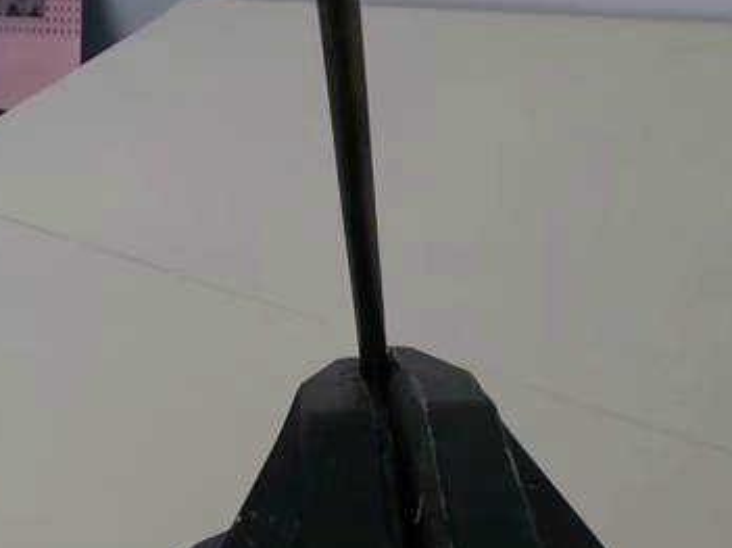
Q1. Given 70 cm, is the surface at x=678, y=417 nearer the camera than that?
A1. Yes.

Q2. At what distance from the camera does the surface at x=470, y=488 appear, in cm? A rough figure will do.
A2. Approximately 7 cm.

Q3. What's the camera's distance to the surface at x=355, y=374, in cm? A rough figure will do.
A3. Approximately 9 cm.

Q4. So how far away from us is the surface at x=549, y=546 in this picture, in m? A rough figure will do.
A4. Approximately 0.07 m.

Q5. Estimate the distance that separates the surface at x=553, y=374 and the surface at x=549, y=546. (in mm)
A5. Approximately 332 mm.

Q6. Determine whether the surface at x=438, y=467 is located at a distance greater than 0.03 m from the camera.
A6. Yes.

